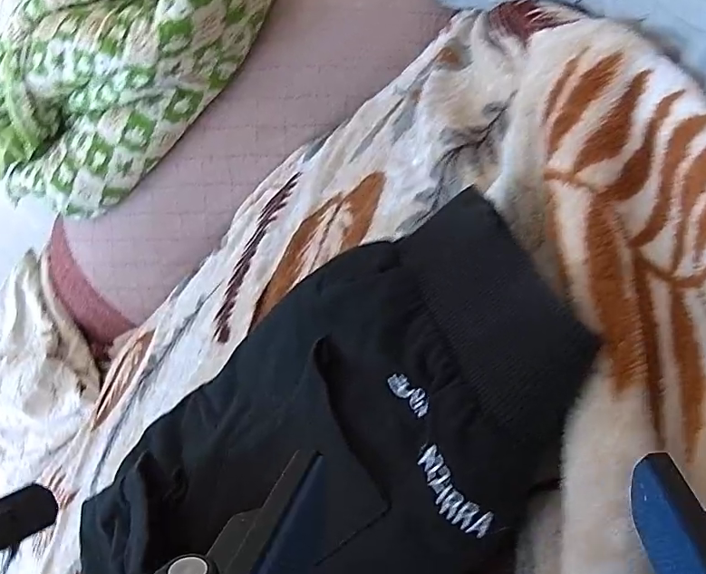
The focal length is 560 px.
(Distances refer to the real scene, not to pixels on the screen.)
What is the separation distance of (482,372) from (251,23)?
0.548 metres

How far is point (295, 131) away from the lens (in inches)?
25.02

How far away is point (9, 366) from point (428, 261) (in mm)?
739

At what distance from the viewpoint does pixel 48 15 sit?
0.521 meters

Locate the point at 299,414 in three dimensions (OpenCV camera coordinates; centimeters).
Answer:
(-2.4, 5.3, 22.9)

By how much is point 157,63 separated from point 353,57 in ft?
0.725

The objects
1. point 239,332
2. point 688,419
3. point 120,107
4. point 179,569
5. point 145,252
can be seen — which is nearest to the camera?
point 179,569

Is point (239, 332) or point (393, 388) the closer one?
point (393, 388)

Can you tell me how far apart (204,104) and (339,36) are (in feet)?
0.562

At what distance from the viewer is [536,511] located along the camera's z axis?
15.2 cm

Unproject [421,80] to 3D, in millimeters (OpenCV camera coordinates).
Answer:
(58, -195, 497)

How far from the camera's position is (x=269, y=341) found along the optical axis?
27.0cm

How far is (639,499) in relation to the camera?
0.095 metres

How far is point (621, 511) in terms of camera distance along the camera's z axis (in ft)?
0.371

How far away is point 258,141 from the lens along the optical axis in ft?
2.102

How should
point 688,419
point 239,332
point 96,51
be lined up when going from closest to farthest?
1. point 688,419
2. point 239,332
3. point 96,51

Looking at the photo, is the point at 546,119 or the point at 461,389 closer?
the point at 461,389

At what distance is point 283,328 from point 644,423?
173 millimetres

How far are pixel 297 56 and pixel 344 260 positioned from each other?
45.4cm

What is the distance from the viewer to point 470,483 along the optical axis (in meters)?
0.139

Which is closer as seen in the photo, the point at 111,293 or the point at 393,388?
the point at 393,388

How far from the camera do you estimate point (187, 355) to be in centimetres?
48.9

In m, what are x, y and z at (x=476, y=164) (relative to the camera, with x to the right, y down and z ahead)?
(0.068, -0.070, 0.306)
